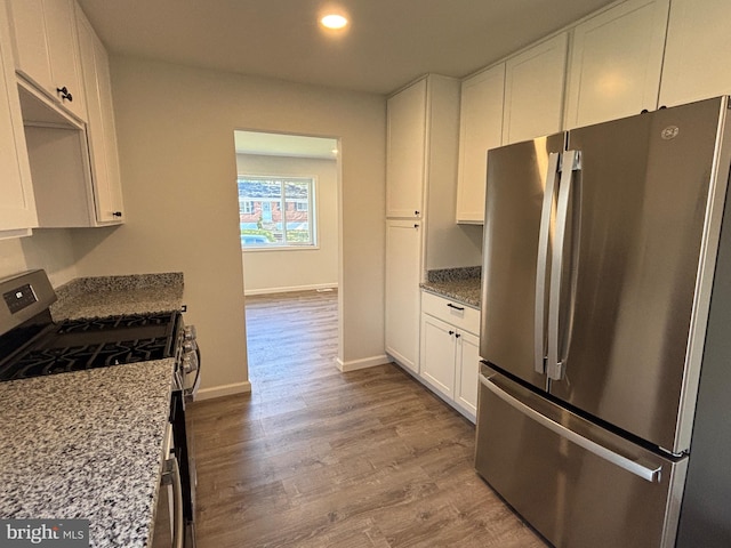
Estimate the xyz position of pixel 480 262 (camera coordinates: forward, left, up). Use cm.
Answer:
(311, -98, 10)

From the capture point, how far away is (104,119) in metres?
2.10

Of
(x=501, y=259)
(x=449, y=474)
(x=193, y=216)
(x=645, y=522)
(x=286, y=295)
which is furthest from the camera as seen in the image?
(x=286, y=295)

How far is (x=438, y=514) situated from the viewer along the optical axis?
179cm

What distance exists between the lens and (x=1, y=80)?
3.08ft

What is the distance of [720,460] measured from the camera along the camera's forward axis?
1180 mm

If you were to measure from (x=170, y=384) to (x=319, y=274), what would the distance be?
5.97 meters

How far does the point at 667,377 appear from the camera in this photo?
3.80ft

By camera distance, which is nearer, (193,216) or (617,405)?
(617,405)

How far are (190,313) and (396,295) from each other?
1.69m

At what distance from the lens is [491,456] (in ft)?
6.25

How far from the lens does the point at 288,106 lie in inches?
110

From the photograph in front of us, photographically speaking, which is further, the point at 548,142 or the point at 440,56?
the point at 440,56

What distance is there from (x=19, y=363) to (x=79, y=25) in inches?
61.6

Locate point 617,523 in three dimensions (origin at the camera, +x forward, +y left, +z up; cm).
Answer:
(133, -92, -91)

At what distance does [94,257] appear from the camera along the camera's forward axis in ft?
7.95

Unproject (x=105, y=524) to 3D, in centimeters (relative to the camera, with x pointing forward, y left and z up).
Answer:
(61, 44, -42)

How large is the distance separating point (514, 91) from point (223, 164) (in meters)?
2.04

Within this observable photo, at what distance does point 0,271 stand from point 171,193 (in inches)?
47.3

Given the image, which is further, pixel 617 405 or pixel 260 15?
pixel 260 15

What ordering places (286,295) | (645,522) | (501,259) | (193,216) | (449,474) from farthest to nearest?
(286,295) → (193,216) → (449,474) → (501,259) → (645,522)

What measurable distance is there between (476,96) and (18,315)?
2839 mm

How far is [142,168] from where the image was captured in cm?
246
